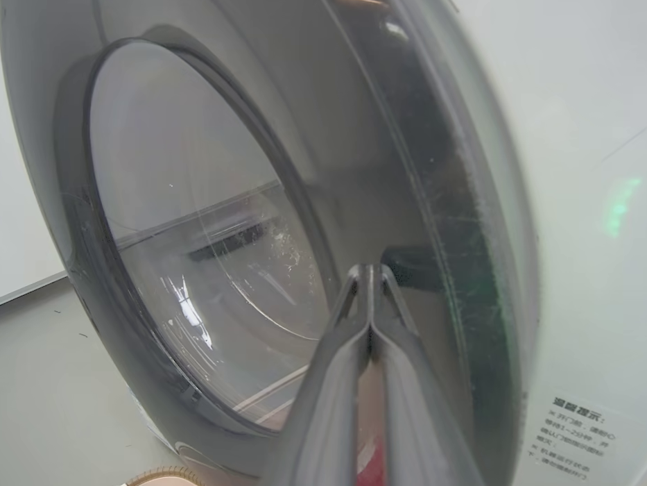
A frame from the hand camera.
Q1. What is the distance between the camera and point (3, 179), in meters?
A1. It's 0.844 m away.

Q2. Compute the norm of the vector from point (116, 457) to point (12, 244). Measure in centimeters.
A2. Straight line: 63.5 cm.

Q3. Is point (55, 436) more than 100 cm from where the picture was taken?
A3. no

